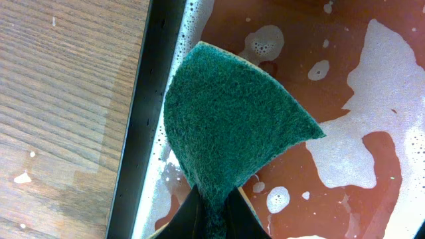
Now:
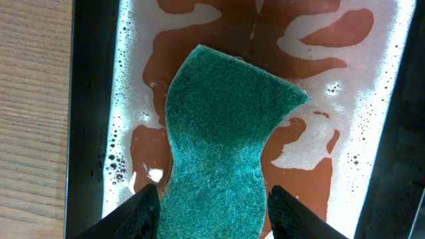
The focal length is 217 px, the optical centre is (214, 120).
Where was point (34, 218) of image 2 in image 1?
[80, 160]
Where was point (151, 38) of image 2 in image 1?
out of view
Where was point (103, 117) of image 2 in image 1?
[166, 64]
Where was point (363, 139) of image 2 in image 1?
out of view
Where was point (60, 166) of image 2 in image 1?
[110, 112]
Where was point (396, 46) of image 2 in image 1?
out of view
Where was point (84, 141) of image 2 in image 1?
[148, 84]
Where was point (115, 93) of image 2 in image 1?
[180, 40]
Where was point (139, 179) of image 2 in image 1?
hidden
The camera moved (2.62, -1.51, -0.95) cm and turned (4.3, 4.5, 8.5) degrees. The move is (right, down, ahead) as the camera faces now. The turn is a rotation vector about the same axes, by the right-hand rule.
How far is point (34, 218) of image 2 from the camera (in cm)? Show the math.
In image 1: (80, 160)
Lens distortion: small
Without the rotation = (80, 160) rotated by (-4.3, -4.5, -8.5) degrees = (61, 202)
Disparity in x = 61 - 34 = 27 px
Pixels from centre = 61 - 214 = -153 px
Depth = (focal length * move right - pixels from centre * move ahead) / disparity = (217 * 2.62 - (-153) * (-0.95)) / 27 = (568.54 - 145.35) / 27 = 423.19 / 27 = 15.7 cm
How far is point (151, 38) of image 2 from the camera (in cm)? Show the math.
In image 1: out of view, so can't triangulate
Depth: about 12.8 cm
